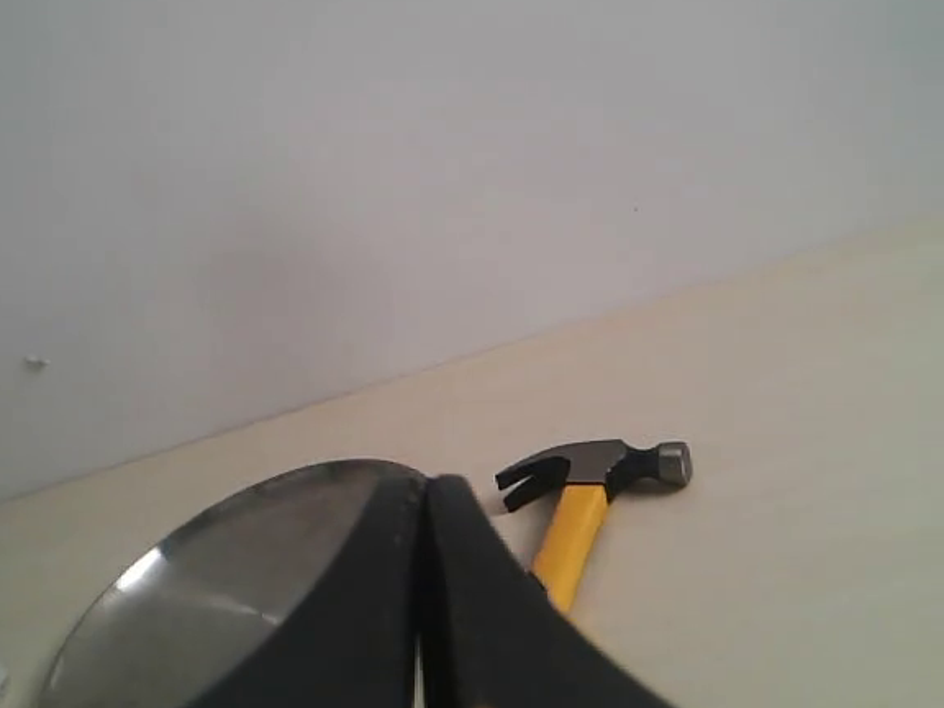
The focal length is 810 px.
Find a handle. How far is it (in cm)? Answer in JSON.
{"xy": [577, 518], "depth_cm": 43.5}
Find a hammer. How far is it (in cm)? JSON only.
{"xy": [592, 472], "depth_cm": 46.4}
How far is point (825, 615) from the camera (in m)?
0.354
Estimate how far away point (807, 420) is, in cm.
48.1
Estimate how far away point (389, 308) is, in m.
0.720
